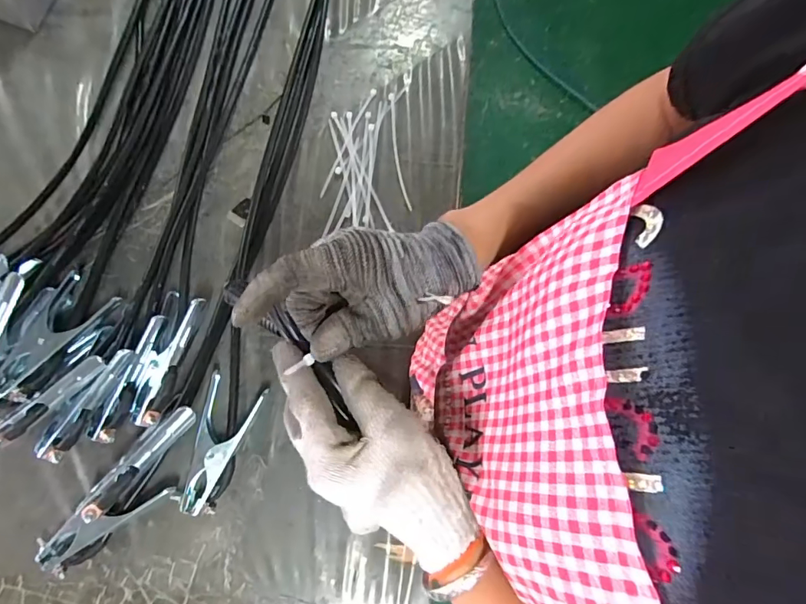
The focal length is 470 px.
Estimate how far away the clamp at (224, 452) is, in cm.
46.3
